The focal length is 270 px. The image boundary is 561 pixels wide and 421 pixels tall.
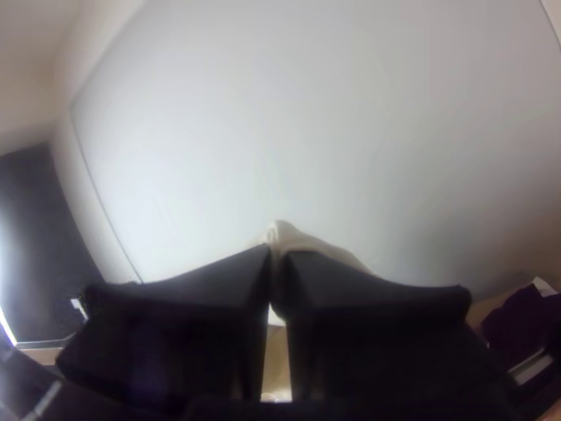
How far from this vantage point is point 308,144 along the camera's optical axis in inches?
25.43

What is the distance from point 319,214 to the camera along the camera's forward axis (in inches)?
27.82

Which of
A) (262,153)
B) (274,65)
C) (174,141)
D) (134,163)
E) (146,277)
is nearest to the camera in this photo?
(274,65)

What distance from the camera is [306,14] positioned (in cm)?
51.4

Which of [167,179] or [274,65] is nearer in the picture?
[274,65]

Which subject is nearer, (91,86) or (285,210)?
(285,210)

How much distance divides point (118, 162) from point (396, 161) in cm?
105.9

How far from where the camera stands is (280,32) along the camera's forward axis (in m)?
0.557

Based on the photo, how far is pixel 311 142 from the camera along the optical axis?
64.2cm

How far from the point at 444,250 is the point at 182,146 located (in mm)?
836

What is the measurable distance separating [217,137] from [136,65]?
459 millimetres

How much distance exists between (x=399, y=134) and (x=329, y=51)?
0.831 ft

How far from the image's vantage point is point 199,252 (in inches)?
37.77

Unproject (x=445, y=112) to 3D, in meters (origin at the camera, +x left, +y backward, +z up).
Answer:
(-0.374, -0.490, 0.209)

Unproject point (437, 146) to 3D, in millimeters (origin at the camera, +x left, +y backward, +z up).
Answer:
(-362, -527, 136)

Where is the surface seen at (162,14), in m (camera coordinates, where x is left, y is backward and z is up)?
(0.399, -0.647, 0.638)

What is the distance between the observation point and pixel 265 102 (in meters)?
0.646

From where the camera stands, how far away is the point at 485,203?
524mm

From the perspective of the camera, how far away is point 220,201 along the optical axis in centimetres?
82.4

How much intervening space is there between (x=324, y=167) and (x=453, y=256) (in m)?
0.429

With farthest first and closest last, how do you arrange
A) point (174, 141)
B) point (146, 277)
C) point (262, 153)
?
point (146, 277), point (174, 141), point (262, 153)

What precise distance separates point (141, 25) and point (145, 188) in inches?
24.93

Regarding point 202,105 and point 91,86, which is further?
point 91,86
